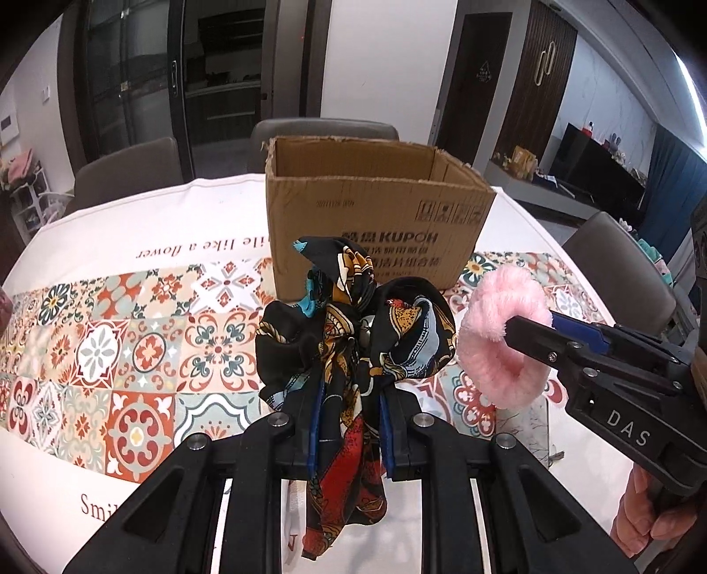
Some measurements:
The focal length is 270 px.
Question: camera-to-pixel (582, 291) minus camera-to-pixel (357, 430), in mm? A rough figure will do. Digits only.
Answer: 319

Question: Please determine how far apart pixel (357, 430) and pixel (401, 174) are. Use mm. A rough figure will do. Digits only.
Answer: 356

Question: Work out whether pixel (552, 324) or pixel (257, 431) is the more distant one.
Answer: pixel (552, 324)

Question: Can you tell me whether pixel (409, 126) or pixel (401, 174) is closer to the camera?
Answer: pixel (401, 174)

